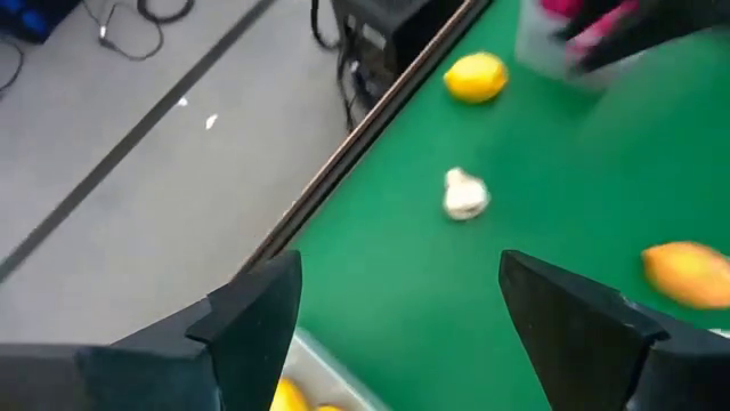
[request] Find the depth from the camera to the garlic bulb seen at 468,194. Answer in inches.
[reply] 15.3 inches.
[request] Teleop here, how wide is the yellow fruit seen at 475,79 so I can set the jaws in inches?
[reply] 2.5 inches.
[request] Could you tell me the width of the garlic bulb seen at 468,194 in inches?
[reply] 1.8 inches.
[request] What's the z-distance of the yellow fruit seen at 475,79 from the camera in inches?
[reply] 17.1 inches.
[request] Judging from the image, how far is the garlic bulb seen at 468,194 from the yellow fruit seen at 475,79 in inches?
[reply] 5.8 inches.
